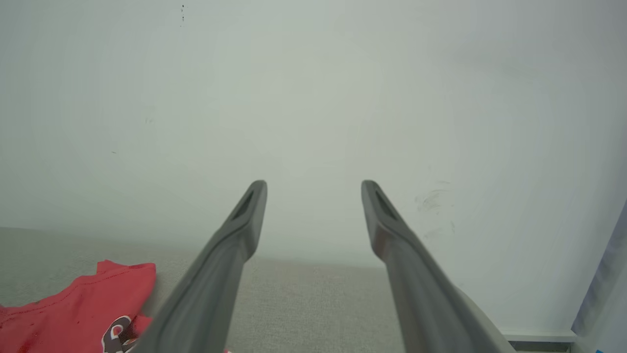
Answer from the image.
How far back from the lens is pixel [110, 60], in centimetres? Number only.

57.0

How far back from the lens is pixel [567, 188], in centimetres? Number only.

58.8

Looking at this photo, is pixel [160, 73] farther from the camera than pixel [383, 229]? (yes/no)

yes

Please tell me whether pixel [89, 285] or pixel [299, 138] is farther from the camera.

pixel [299, 138]

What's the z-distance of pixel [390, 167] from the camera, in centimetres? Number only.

59.7

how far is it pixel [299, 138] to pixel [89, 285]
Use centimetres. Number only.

46.0

